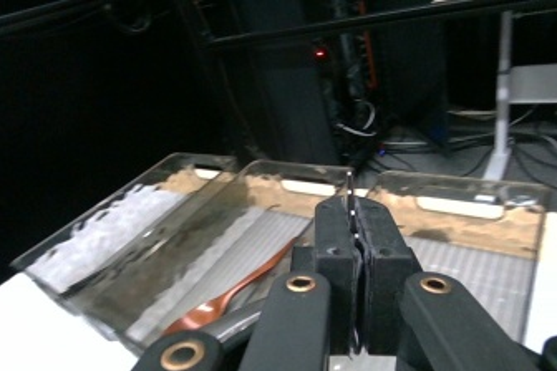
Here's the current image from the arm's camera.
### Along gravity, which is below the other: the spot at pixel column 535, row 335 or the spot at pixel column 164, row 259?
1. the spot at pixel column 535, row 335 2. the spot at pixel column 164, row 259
1

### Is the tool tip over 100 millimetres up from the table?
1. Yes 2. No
1

